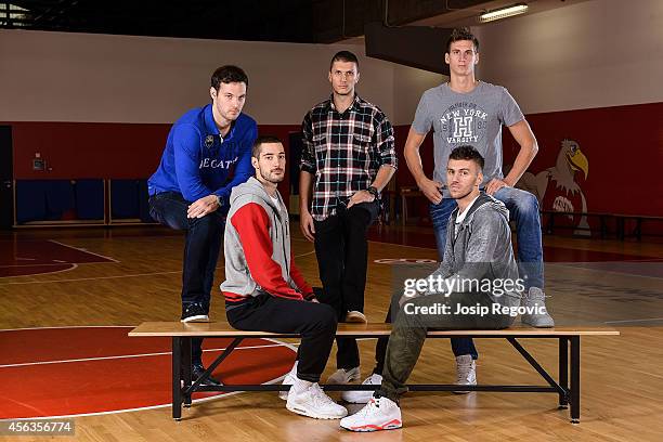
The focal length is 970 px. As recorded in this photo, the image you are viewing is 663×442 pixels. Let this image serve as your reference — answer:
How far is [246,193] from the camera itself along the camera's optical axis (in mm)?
4680

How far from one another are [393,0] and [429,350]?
42.6ft

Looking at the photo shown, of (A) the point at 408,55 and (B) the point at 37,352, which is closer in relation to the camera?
(B) the point at 37,352

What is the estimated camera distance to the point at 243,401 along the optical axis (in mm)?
5043

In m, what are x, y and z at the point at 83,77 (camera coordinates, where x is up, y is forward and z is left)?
(2.99, 20.16, 5.16)

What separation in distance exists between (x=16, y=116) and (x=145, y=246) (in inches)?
242

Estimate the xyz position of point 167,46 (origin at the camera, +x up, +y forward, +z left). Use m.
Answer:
(3.76, 20.81, 3.53)

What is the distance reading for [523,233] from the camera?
15.9 feet

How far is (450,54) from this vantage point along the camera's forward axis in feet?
16.5

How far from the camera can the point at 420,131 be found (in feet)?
17.3

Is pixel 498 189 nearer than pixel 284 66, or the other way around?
pixel 498 189

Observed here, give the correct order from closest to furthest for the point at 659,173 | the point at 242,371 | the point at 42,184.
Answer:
the point at 242,371, the point at 659,173, the point at 42,184

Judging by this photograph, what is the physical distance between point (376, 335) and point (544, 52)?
45.8ft

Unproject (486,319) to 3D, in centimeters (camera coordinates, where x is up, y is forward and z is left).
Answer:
(-47, 463, -74)

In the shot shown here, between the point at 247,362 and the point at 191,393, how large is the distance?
1.16 metres

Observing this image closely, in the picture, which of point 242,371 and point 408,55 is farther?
point 408,55

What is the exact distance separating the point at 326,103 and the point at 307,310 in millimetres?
1424

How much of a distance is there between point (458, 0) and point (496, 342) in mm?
10609

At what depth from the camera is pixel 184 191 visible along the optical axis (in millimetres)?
5180

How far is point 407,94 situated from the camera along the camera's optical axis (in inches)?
873

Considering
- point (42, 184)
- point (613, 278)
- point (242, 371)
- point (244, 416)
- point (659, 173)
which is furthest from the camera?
point (42, 184)

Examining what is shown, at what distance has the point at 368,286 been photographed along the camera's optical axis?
9.91 meters

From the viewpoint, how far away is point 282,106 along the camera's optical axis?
21922 mm
